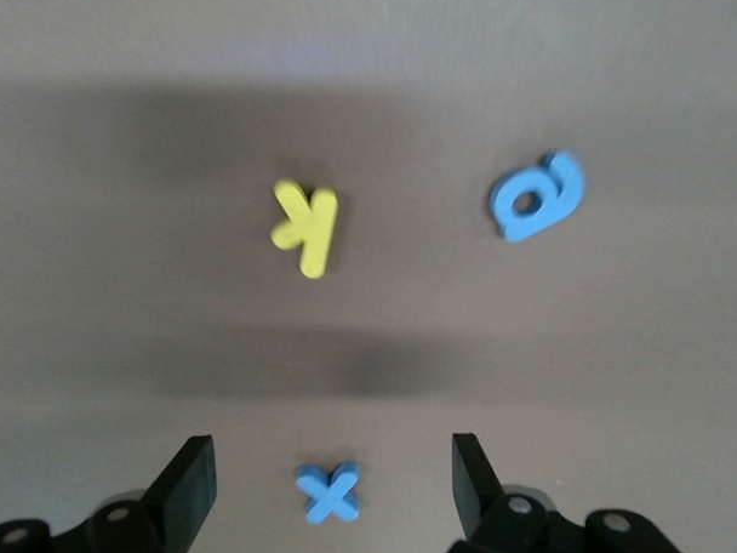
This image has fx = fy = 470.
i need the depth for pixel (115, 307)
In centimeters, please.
19.1 cm
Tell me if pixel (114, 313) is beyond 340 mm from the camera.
no
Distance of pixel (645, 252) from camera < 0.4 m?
yes
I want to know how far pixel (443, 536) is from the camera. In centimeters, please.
25.4 cm
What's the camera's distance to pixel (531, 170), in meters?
0.173 m
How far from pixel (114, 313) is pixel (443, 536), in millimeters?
203 mm
